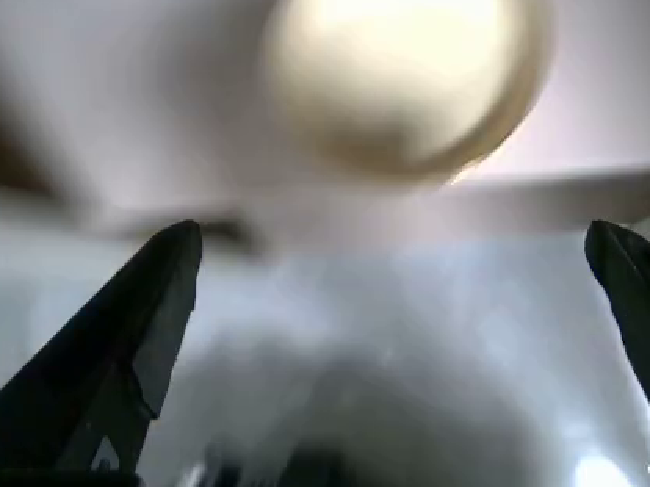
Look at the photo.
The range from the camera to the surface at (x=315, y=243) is 625 millimetres.
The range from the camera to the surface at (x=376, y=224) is 604 millimetres.
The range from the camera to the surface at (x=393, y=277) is 707 millimetres.
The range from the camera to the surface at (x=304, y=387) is 722 millimetres.
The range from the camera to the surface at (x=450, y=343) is 679 millimetres.
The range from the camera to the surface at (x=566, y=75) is 272 millimetres.
